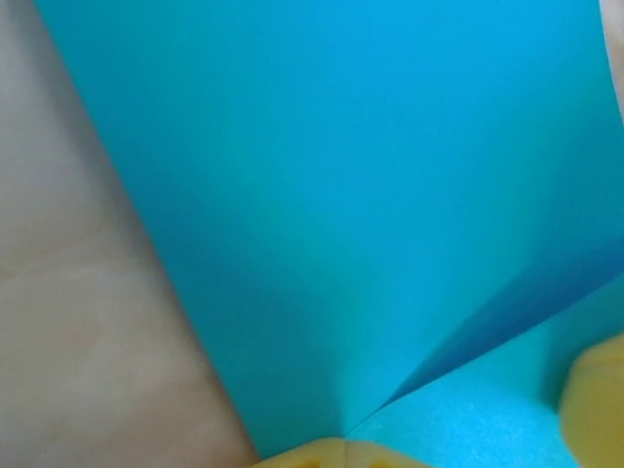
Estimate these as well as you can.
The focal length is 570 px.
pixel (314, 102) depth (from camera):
3.1 in
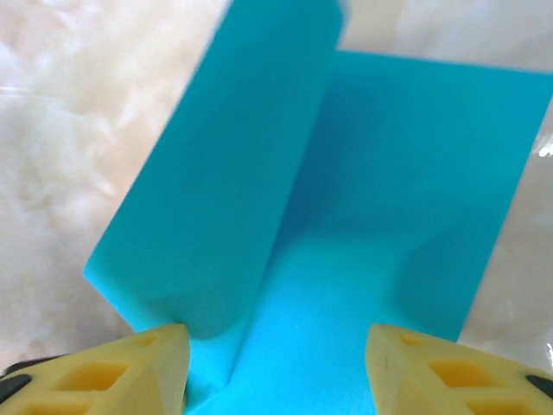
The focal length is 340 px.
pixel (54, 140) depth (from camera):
6.5 in
